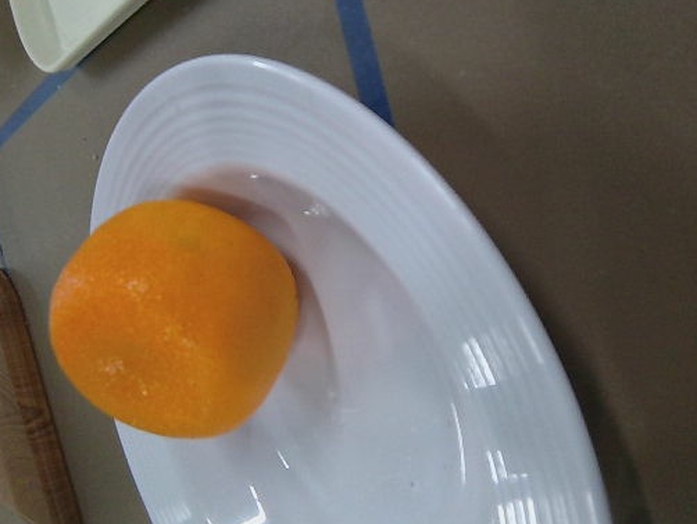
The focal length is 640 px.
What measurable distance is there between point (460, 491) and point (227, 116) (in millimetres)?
118

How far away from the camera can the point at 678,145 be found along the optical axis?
0.122m

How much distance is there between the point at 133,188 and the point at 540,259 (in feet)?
0.466

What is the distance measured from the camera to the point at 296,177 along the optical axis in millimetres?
161

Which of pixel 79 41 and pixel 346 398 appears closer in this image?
pixel 346 398

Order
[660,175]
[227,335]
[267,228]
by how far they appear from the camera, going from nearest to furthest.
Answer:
[660,175], [227,335], [267,228]

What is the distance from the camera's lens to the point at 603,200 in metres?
0.136

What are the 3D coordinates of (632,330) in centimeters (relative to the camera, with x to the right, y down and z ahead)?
(6.2, 1.5, 13.8)

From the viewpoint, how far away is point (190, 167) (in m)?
0.198

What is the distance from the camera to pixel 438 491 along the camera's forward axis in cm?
18.0

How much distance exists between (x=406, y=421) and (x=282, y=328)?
45mm

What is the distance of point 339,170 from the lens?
145 millimetres

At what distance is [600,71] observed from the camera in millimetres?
130

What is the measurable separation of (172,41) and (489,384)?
0.183 metres

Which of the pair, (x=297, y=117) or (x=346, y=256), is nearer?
(x=297, y=117)

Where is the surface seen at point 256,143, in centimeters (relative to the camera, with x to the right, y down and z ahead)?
(-2.4, -3.1, 16.9)

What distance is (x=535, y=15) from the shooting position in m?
0.137

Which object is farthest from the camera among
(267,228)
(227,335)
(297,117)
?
(267,228)

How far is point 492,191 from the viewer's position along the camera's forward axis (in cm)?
15.6

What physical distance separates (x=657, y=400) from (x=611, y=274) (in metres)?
0.029

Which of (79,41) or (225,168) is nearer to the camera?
(225,168)

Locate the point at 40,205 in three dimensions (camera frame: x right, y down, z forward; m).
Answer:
(-0.186, -0.035, 0.392)

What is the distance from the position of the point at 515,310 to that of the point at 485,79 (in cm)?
6.2
